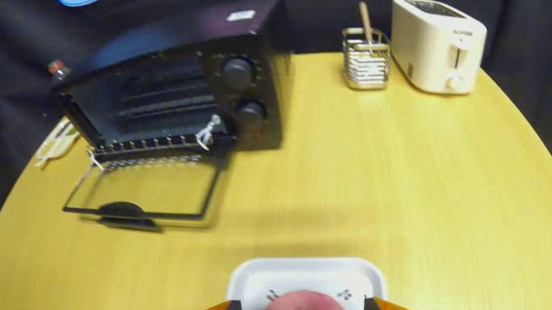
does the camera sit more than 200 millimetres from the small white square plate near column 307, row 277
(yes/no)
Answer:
yes
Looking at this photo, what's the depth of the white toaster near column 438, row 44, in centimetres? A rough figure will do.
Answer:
The depth is 37 centimetres.
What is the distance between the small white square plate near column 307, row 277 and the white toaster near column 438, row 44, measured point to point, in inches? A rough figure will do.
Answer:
Around 17 inches.
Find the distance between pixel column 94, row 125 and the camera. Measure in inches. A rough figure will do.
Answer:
I'd say 17 inches.
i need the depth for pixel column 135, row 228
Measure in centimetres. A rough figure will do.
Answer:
Estimated at 35 centimetres.
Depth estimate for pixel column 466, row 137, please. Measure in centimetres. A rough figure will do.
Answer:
35 centimetres from the camera.
